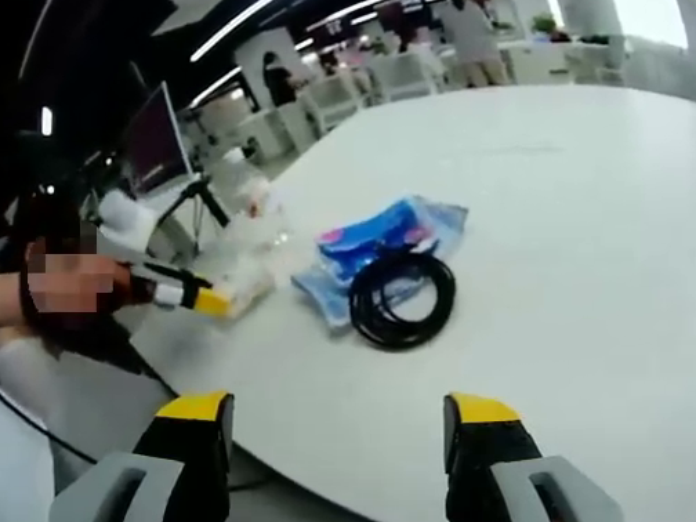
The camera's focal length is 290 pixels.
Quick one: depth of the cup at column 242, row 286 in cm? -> 37.4
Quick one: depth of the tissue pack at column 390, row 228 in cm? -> 35.4
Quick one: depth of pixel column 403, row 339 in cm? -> 26.0
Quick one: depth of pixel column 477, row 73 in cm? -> 223.3
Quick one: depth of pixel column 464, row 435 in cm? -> 7.1
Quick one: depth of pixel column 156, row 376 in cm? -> 35.3
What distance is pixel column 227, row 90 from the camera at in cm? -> 383.3
